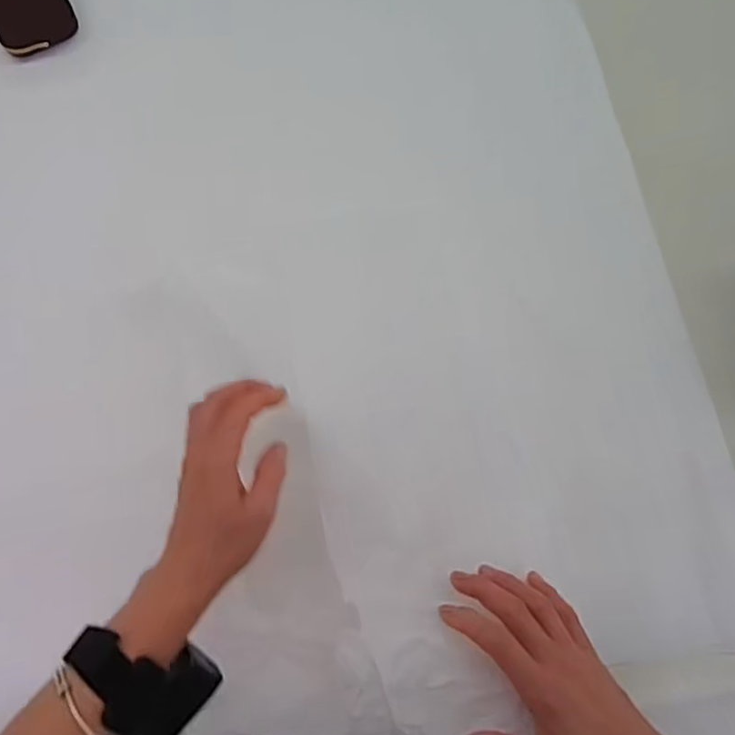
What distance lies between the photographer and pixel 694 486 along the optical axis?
549 mm

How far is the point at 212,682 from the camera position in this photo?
40.7 centimetres

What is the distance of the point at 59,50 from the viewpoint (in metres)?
0.56

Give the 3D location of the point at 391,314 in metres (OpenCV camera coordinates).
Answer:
(0.019, -0.052, 0.541)

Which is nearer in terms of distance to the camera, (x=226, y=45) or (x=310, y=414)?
(x=310, y=414)

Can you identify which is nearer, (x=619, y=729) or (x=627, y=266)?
(x=619, y=729)

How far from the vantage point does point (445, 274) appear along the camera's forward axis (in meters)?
0.57

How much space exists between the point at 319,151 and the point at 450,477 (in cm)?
32.0

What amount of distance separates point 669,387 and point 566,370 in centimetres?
8.5

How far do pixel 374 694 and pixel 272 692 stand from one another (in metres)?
0.08

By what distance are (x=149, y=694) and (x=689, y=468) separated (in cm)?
44.7

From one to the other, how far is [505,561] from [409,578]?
0.08 m

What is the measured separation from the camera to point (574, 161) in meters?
0.60

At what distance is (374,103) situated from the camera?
58.7cm

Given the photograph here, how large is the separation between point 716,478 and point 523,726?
260 mm

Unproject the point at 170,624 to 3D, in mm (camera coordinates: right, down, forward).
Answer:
(-116, 143, 359)

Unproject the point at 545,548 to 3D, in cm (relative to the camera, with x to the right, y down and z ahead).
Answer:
(13.4, 13.4, 51.6)

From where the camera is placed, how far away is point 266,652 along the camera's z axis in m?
0.46

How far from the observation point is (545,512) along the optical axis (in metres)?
0.53

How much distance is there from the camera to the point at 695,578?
0.54m

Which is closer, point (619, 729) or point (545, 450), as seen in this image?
point (619, 729)

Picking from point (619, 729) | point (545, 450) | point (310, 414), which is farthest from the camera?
point (545, 450)

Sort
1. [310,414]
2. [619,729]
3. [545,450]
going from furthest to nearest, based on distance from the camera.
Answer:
1. [545,450]
2. [310,414]
3. [619,729]
